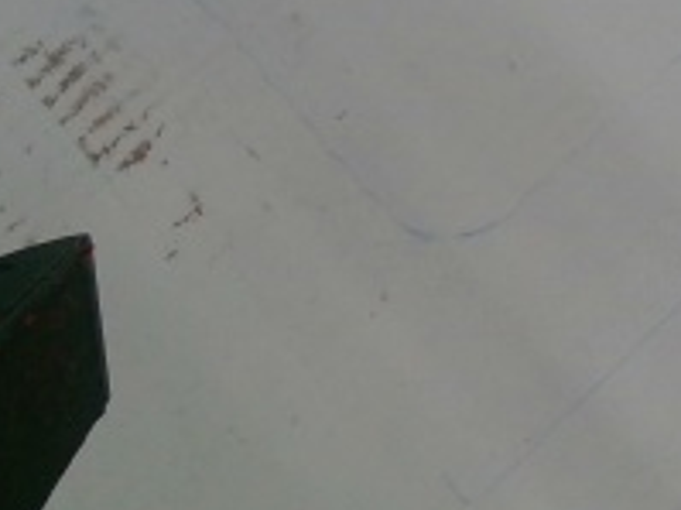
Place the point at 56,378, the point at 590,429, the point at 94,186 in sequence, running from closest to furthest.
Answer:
the point at 56,378
the point at 590,429
the point at 94,186

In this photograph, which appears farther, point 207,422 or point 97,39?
point 97,39

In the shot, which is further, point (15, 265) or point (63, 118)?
point (63, 118)

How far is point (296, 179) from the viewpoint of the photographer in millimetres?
304

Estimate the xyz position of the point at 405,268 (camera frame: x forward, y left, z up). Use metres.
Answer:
(0.296, -0.026, -0.005)

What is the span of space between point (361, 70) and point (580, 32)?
9.5 centimetres

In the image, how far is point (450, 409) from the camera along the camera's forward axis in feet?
0.943

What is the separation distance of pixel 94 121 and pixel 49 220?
44mm

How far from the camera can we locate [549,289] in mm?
293

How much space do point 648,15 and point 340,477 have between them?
0.756ft

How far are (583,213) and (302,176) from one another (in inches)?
4.53

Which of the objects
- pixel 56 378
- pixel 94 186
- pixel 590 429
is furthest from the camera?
pixel 94 186

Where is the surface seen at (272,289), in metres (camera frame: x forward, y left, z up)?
(0.297, 0.026, -0.013)

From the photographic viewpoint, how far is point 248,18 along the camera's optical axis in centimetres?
31.6

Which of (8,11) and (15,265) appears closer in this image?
(15,265)

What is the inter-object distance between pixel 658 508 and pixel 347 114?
0.641 ft

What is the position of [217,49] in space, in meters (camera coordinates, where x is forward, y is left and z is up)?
(0.314, 0.052, 0.087)

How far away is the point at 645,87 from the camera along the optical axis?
0.304m

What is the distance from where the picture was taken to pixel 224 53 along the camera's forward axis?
1.029 feet

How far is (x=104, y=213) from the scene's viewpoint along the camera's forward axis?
1.002 ft

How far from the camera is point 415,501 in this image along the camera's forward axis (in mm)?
283

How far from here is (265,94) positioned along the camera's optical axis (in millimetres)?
310
